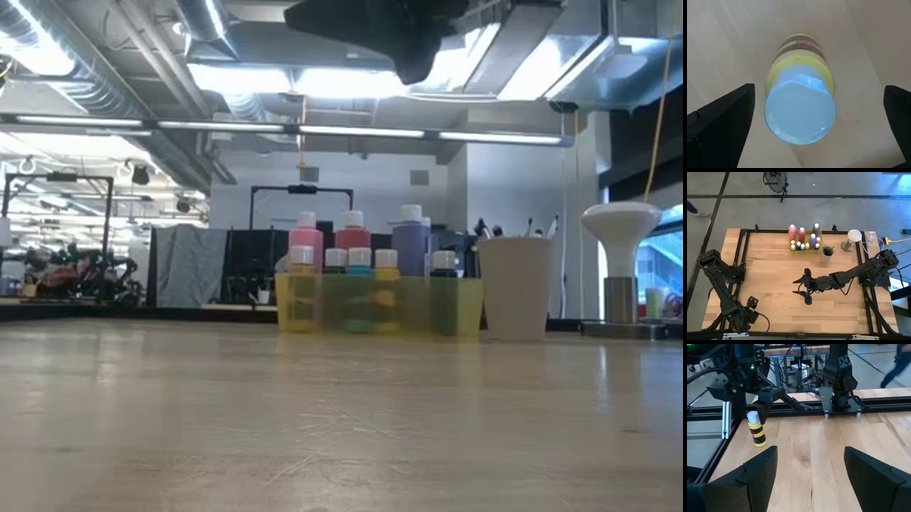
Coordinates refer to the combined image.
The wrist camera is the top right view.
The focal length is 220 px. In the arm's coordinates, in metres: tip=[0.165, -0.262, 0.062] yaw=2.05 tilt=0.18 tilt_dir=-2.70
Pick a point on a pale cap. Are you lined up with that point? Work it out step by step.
Pale cap: at (800, 98)
Going straight down, the gripper lands at: (818, 93)
Offset right in the picture ≈ -0.009 m
Offset up in the picture ≈ 0.008 m, ignoring height (the point only appears below the landing spot because of the viewpoint)
Picture right, in the arm's axes = (cos(yaw), sin(yaw)) = (cos(2.05), sin(2.05)) = (-0.461, 0.887)
Picture up, in the arm's axes = (-sin(yaw), cos(yaw)) = (-0.887, -0.461)
Move = offset right × picture right + offset up × picture up = -0.009 × (-0.461, 0.887) + 0.008 × (-0.887, -0.461) = (-0.003, -0.012) m
Goal = tip + move = (0.165, -0.262) + (-0.003, -0.012) = (0.162, -0.274) m
Length of the move = √((-0.003)² + (-0.012)²) = 0.012 m
Lined up (within 0.02 m)? 0.012 < 0.02, so yes
